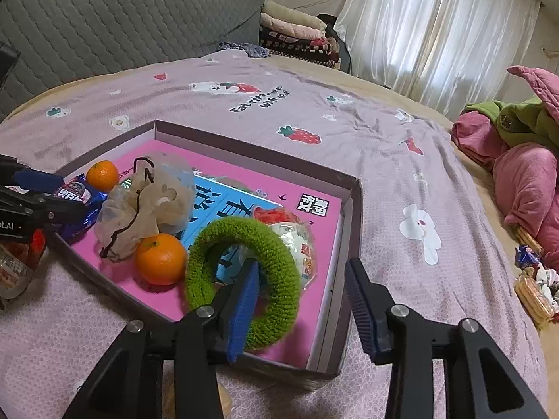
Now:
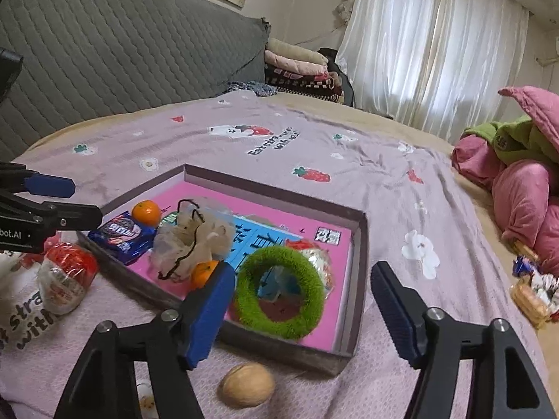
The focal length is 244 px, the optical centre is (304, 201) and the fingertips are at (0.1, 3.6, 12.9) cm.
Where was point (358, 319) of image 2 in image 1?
[346, 318]
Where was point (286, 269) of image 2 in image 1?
[249, 250]
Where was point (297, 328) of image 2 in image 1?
[261, 334]
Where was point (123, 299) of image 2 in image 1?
[67, 280]
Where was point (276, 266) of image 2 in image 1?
[237, 244]
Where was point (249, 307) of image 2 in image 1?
[203, 298]
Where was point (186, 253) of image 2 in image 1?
[127, 224]
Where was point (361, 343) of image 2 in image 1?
[349, 349]
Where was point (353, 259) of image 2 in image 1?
[342, 235]
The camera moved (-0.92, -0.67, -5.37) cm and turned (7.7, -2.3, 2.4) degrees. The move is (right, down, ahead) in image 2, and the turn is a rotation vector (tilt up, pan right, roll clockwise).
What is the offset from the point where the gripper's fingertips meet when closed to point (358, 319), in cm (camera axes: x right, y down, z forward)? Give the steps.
In image 1: (346, 318)
Lens distortion: large, but it mostly cancels out here
Corrected for the turn = (346, 318) rotated by (-7.7, 2.3, -2.4) degrees = (366, 360)
Shift in y = 360 − 319 = 41 px
Pixels from centre = 360 − 201 = 159 px
Depth = (focal length × move down − pixels from centre × move ahead) ÷ shift = (244 × (-0.67) − 159 × (-5.37)) ÷ 41 = (-163.48 − (-853.83)) ÷ 41 = 690.35 ÷ 41 = 16.8 cm
Right of the camera ≈ 4.1 cm
Down from the camera ≈ 8.9 cm
Offset = (right, down, depth) − fingertips = (4.1, 8.9, 16.8) − (0.1, 3.6, 12.9) = (4.0, 5.3, 3.9) cm
Between the fingers? no
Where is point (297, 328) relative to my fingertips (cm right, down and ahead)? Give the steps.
In image 1: (261, 334)
Lens distortion: large, but it mostly cancels out here
Corrected for the turn = (261, 334) rotated by (-7.7, 2.3, -2.4) degrees = (274, 381)
Shift in y = 381 − 328 = 53 px
Pixels from centre = 381 − 201 = 180 px
Depth = (focal length × move down − pixels from centre × move ahead) ÷ shift = (244 × (-0.67) − 180 × (-5.37)) ÷ 53 = (-163.48 − (-966.6)) ÷ 53 = 803.12 ÷ 53 = 15.2 cm
Right of the camera ≈ -0.5 cm
Down from the camera ≈ 8.7 cm
Offset = (right, down, depth) − fingertips = (-0.5, 8.7, 15.2) − (0.1, 3.6, 12.9) = (-0.6, 5.1, 2.3) cm
Between the fingers? no
